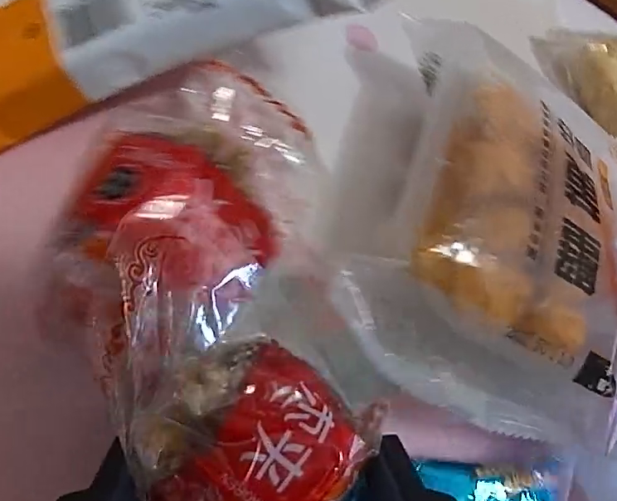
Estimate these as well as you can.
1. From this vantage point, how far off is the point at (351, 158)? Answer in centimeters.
16.0 centimeters.
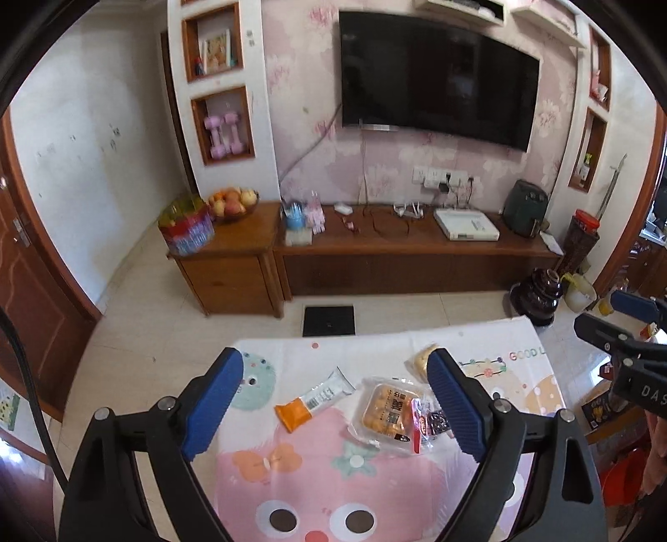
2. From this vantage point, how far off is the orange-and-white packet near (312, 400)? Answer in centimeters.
38.3 centimeters.
